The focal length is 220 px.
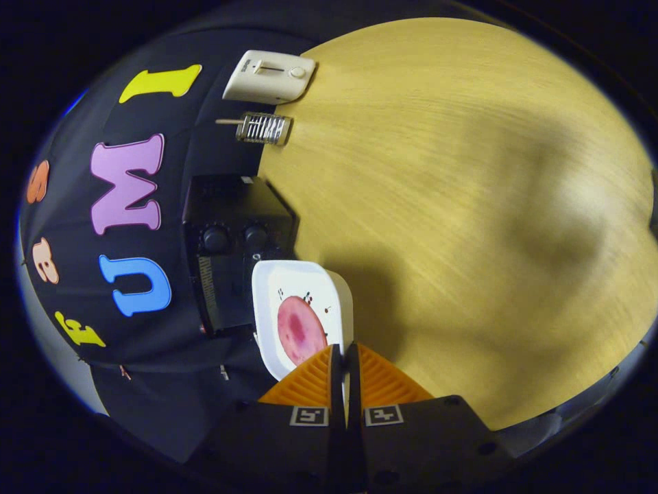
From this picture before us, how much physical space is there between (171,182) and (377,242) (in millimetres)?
694

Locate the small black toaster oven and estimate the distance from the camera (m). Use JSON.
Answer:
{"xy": [232, 240], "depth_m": 0.321}

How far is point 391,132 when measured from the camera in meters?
0.21

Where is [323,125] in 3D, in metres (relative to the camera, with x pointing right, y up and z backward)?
(-0.012, 0.217, -0.303)

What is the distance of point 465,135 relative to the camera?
14.4 cm

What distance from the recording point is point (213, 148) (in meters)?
0.58

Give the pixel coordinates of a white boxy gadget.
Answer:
(269, 75)

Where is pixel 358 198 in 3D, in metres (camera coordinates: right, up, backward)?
(0.034, 0.067, -0.264)

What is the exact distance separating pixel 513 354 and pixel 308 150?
1.357 ft

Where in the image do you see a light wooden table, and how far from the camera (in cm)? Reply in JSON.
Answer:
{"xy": [465, 206], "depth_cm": 16.0}

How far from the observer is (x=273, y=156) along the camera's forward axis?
465 millimetres

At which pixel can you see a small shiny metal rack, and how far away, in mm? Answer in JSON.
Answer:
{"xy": [264, 127], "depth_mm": 389}

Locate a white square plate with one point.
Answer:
(300, 281)

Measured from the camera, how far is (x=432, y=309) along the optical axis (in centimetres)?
19.6

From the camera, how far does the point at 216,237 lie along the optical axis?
0.29m

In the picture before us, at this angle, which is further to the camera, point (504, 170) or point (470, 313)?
point (470, 313)

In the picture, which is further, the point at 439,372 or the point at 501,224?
the point at 439,372

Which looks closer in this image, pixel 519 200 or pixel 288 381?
pixel 288 381

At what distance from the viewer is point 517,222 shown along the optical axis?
0.407ft

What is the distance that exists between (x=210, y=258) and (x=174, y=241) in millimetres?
520

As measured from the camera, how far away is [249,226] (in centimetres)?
32.7

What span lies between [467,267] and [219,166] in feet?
2.43
